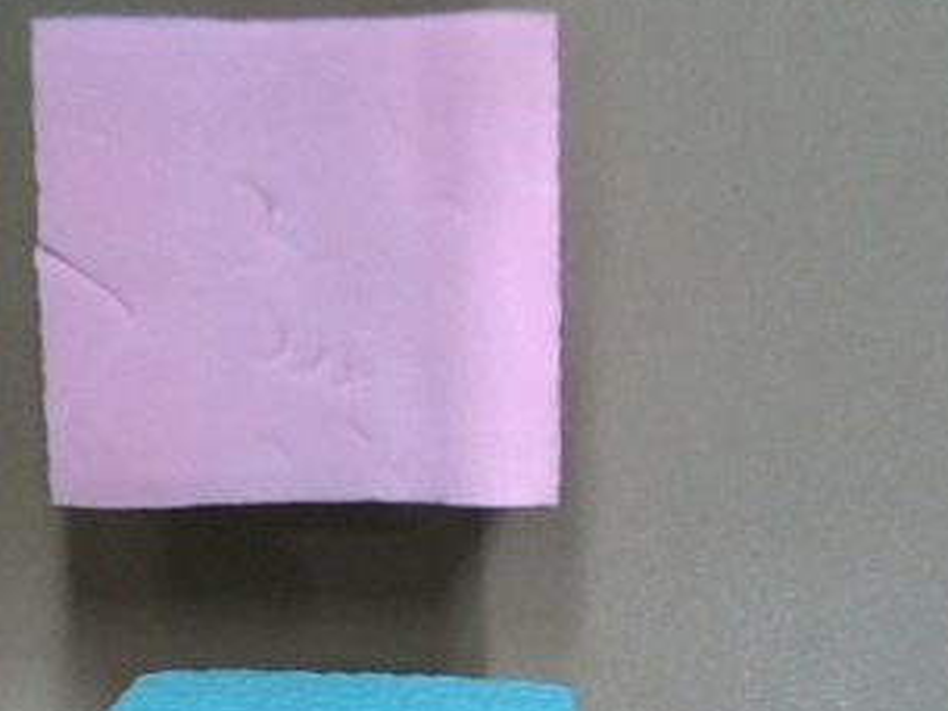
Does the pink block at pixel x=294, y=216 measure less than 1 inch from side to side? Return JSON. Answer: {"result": false}
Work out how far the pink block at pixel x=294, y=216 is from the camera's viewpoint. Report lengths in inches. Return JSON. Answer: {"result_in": 5.7}
